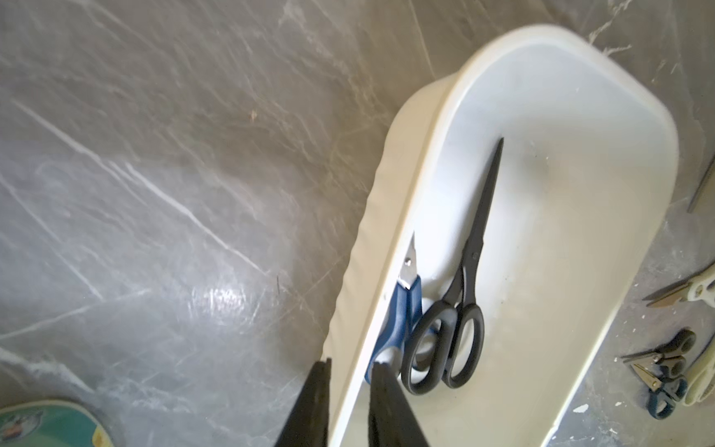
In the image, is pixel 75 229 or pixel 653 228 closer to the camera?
pixel 75 229

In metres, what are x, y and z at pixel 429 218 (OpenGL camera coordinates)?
(0.048, 0.003, -0.187)

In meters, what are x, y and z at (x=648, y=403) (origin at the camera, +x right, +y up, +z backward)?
(0.405, -0.236, -0.402)

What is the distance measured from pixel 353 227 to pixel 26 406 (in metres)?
0.19

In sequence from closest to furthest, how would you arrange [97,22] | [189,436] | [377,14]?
[97,22] → [377,14] → [189,436]

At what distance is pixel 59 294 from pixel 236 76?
129mm

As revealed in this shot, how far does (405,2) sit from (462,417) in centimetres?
27.3

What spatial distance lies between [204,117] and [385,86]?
9.4cm

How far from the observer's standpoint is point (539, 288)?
202 millimetres

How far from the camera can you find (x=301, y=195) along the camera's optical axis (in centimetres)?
15.3

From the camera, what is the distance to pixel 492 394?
0.714 feet

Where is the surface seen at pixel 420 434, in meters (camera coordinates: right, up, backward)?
(0.014, -0.046, -0.065)

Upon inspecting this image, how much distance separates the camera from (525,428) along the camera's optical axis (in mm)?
192

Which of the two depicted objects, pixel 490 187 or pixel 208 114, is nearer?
pixel 208 114

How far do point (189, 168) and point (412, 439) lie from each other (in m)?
0.14

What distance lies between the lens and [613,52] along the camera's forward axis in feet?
0.66

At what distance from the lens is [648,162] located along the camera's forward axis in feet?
0.49

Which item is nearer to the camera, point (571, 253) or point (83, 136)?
point (83, 136)

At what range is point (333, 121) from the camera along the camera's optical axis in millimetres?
148

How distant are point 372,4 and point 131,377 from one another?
0.742ft

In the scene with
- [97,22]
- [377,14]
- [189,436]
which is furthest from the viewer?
[189,436]

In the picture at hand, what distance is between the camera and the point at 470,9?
0.515ft

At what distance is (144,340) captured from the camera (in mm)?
145
